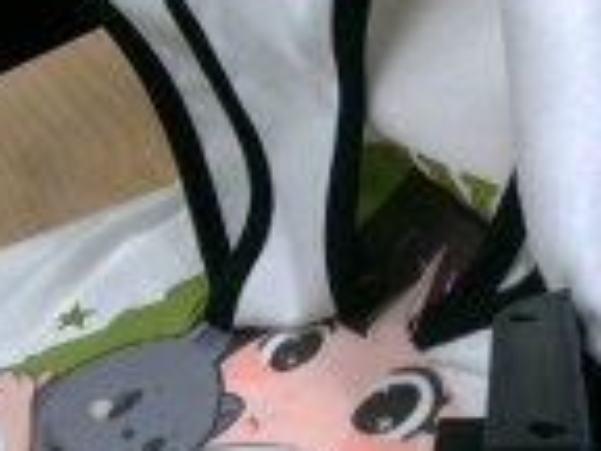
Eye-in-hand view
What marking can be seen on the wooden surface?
The wooden surface has fine, light brown grain lines.

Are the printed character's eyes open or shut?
Open

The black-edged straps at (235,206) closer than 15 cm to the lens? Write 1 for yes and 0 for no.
0

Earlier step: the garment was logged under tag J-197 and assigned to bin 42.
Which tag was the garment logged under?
The garment was logged under tag J-197.

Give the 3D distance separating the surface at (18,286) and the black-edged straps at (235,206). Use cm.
Around 12.1 cm

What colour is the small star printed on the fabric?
Green

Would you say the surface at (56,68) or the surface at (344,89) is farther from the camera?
The surface at (56,68)

